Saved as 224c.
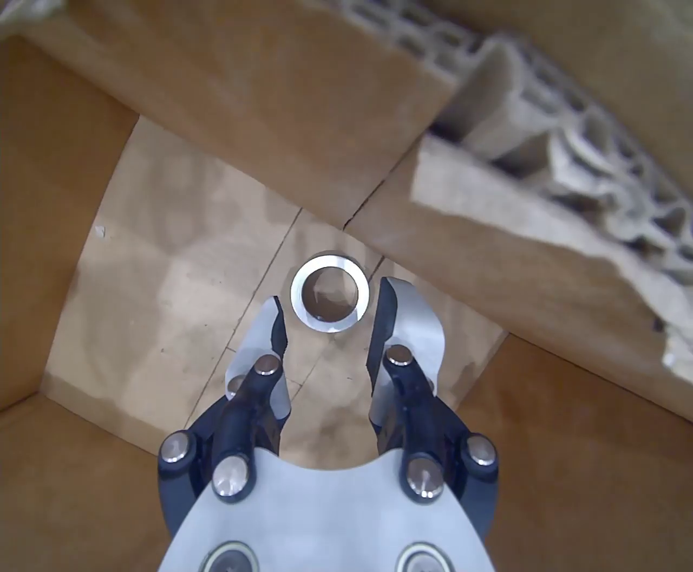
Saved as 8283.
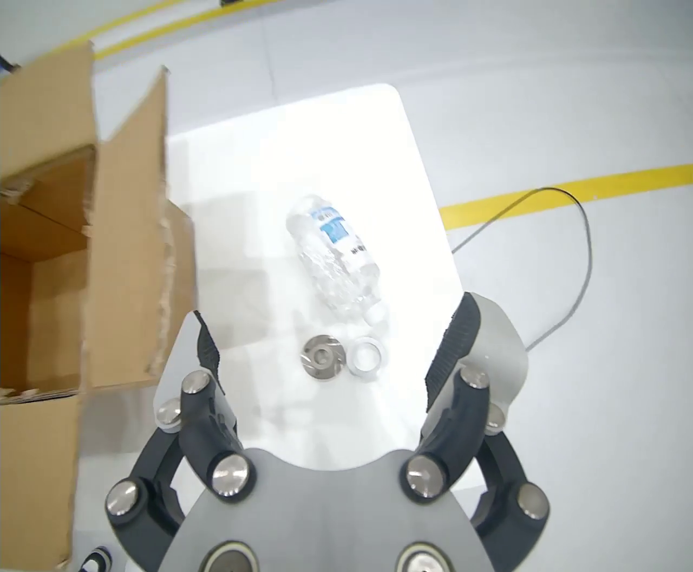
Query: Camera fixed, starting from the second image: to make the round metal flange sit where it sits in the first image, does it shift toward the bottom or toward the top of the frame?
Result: toward the top
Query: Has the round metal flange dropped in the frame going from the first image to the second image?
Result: yes
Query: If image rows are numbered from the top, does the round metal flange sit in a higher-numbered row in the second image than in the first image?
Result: yes
